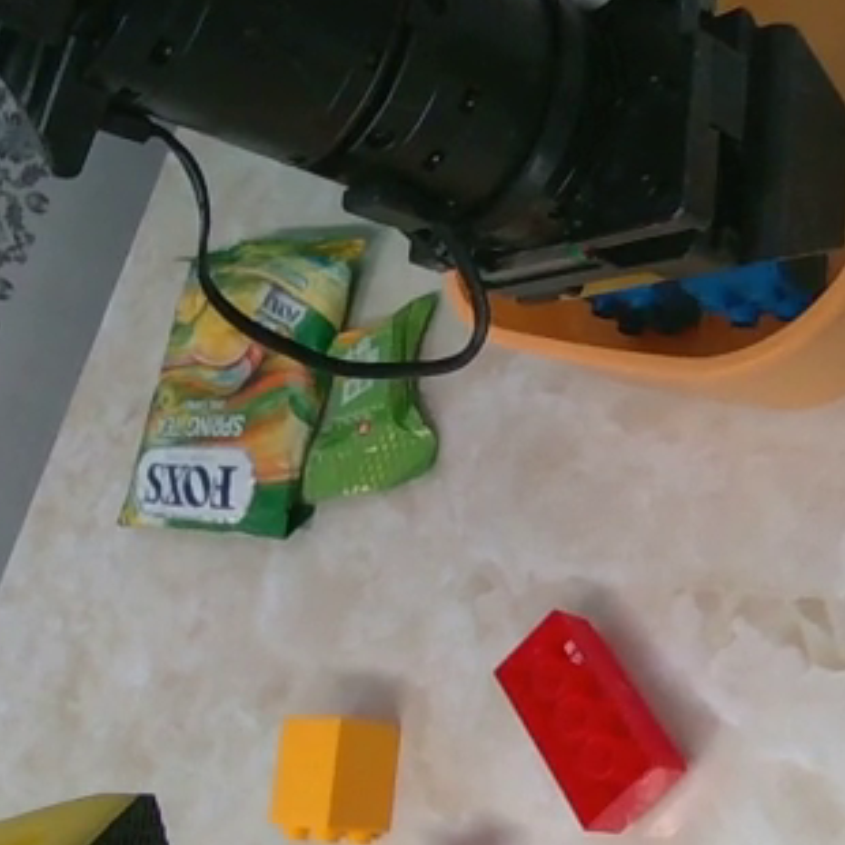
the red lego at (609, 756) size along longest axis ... 2.6 inches
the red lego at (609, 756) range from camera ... 12.7 inches
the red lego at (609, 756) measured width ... 1.4 inches
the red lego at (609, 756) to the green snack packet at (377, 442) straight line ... 7.1 inches
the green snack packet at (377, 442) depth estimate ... 17.6 inches
